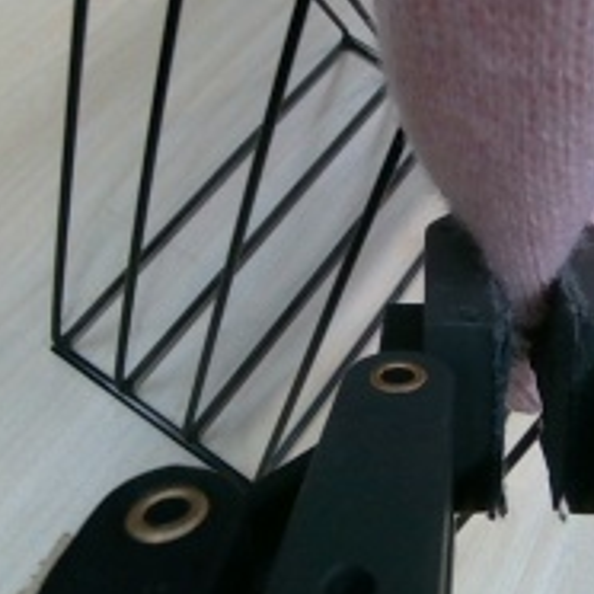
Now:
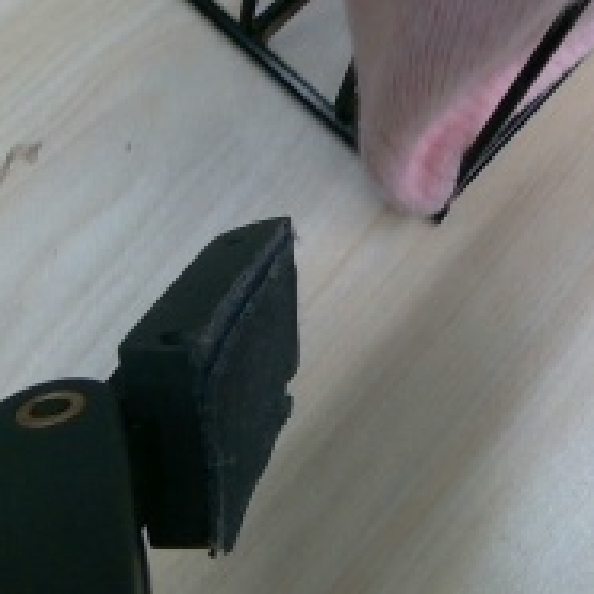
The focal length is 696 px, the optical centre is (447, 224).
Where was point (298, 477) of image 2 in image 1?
out of view
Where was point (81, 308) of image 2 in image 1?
out of view
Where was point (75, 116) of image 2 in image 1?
hidden
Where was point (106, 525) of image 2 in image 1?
on the gripper
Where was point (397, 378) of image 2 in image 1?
out of view
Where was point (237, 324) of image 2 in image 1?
on the gripper
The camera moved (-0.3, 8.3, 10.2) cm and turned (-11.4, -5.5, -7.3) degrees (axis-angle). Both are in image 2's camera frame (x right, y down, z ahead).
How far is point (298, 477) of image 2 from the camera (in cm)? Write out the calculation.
In image 1: out of view, so can't triangulate
Depth by eye ≈ 15.3 cm
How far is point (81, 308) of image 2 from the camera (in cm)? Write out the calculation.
In image 1: out of view, so can't triangulate
Depth by eye ≈ 15.6 cm
